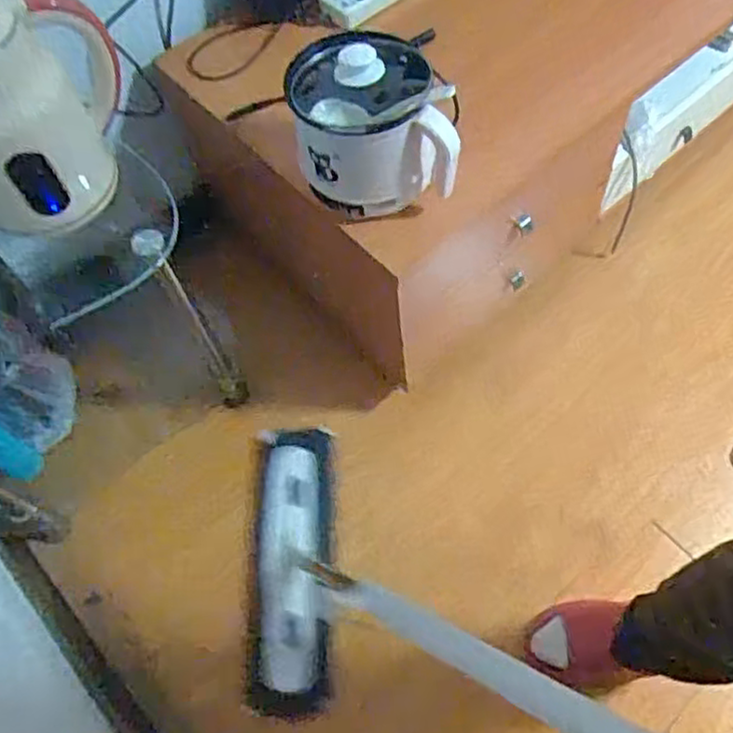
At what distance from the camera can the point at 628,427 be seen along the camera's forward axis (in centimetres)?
125.5

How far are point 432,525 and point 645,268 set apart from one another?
643 millimetres

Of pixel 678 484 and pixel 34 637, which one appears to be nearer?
pixel 34 637

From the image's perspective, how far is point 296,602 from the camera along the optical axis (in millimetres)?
1111

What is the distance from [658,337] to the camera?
1304mm

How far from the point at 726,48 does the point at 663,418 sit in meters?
0.673

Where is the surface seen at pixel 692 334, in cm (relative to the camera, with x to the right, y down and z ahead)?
(62.7, -6.1, 131.0)

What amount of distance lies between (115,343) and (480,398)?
0.583 m

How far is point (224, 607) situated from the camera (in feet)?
3.599

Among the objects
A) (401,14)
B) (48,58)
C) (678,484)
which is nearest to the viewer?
(48,58)

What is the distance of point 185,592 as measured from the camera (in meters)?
1.100

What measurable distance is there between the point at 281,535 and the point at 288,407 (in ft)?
0.653

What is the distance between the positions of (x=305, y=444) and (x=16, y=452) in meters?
0.399

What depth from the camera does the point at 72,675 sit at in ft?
3.298

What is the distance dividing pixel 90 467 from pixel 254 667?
1.206 feet

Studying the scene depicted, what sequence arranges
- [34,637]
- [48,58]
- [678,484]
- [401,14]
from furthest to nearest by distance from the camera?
1. [678,484]
2. [401,14]
3. [34,637]
4. [48,58]

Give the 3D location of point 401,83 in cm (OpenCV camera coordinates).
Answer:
(4.1, -33.1, 81.3)

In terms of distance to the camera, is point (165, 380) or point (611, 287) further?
point (611, 287)

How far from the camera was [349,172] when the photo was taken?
80.5cm

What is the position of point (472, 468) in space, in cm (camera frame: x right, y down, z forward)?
(18.1, 16.9, 120.5)

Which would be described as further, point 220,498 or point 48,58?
point 220,498

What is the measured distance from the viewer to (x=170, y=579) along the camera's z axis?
3.616ft

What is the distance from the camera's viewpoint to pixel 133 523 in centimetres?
111.2
